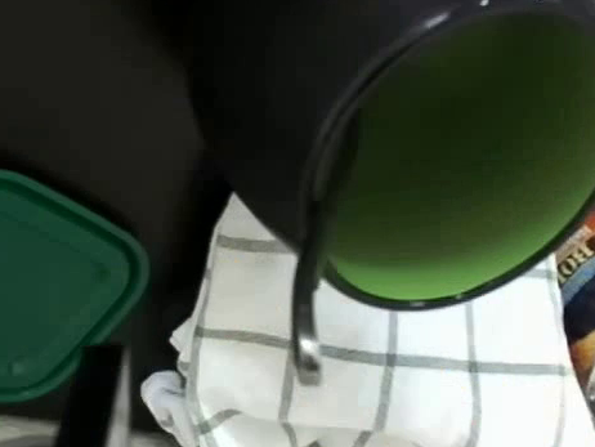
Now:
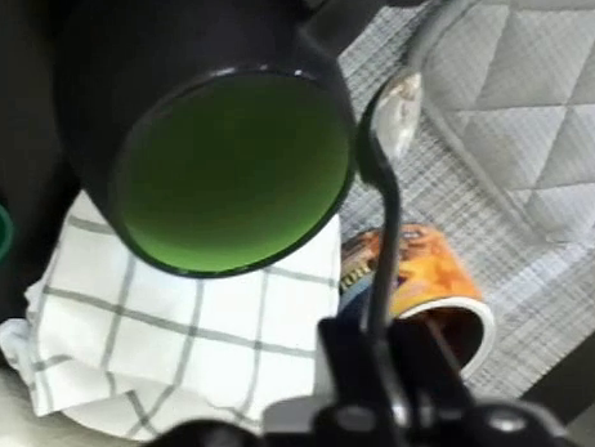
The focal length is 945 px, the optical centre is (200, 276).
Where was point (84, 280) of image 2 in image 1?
[245, 313]
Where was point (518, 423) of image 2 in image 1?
on the gripper
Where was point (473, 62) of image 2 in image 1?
out of view
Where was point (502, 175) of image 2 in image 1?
out of view
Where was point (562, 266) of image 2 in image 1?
out of view
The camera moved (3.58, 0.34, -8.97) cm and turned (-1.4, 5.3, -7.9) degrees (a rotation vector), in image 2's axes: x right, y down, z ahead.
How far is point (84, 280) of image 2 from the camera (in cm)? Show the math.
Same point in image 1: (245, 313)
Lens distortion: small
Without the rotation = (245, 313) rotated by (1.4, -5.3, 7.9) degrees = (154, 290)
Parallax in x = 154 − 84 = 70 px
Pixels from centre = 154 − 200 = -46 px
Depth = (focal length × move right − pixels from centre × move ahead) / parallax = (945 × 3.58 − (-46) × (-8.97)) / 70 = (3383.1 − 412.62) / 70 = 2970.48 / 70 = 42.4 cm
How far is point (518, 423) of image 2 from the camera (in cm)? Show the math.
Same point in image 1: it moves with the camera, so can't triangulate
Estimated depth ≈ 12.7 cm
